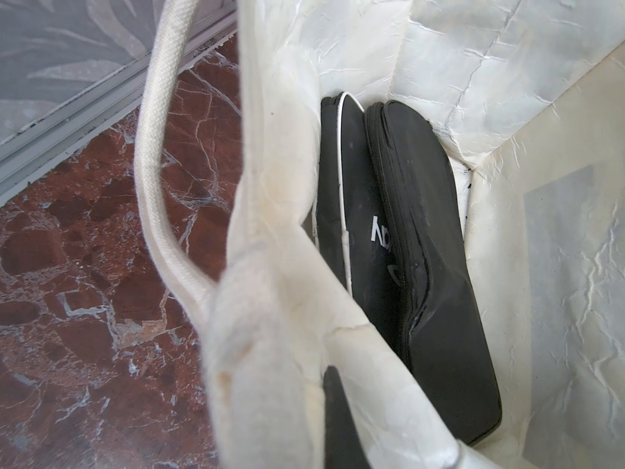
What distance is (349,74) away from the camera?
7.24 inches

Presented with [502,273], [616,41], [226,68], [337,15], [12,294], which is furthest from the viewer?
[226,68]

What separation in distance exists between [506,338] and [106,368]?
329 millimetres

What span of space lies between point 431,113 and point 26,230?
0.343 meters

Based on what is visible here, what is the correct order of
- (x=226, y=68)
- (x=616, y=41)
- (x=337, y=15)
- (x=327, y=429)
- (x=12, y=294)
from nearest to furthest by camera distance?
(x=327, y=429) → (x=337, y=15) → (x=616, y=41) → (x=12, y=294) → (x=226, y=68)

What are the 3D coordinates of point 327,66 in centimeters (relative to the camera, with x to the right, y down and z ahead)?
(1.0, -10.0, 16.5)

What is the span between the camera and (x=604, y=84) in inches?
6.97

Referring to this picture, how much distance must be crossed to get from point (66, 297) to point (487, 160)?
1.315ft

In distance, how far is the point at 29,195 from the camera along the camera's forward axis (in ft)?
0.683

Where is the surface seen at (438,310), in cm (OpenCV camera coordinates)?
(8.6, 4.8, 17.6)

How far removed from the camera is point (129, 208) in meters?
0.228

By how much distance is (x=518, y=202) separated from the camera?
0.832ft

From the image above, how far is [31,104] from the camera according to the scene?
0.848ft

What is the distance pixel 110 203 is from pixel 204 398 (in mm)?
167

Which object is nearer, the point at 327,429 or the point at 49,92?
the point at 327,429

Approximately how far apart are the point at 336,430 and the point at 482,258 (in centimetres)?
27.2

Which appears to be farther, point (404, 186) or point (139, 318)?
point (139, 318)

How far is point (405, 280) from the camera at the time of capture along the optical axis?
0.173 m

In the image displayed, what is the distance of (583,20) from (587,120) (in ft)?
0.231

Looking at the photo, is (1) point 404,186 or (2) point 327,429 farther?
(1) point 404,186

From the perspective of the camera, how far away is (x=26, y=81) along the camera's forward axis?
24.5cm

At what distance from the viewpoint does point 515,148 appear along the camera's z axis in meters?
0.253

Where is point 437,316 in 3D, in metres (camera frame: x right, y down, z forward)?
(0.085, 0.052, 0.175)
